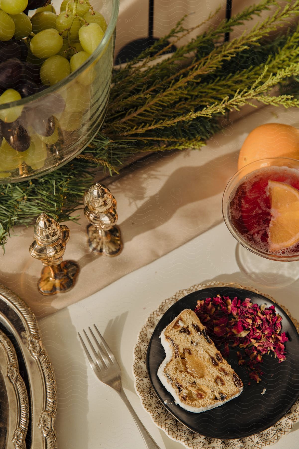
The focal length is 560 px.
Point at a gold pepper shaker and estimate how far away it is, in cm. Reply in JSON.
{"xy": [52, 256], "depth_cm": 52.5}
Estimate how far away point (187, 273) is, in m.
0.575
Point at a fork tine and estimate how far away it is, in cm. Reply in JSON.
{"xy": [101, 350], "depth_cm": 53.0}
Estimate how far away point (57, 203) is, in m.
0.566
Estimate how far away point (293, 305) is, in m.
0.558
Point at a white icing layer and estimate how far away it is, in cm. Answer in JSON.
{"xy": [172, 389], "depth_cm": 48.9}
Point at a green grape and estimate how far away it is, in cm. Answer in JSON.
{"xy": [35, 153], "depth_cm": 45.2}
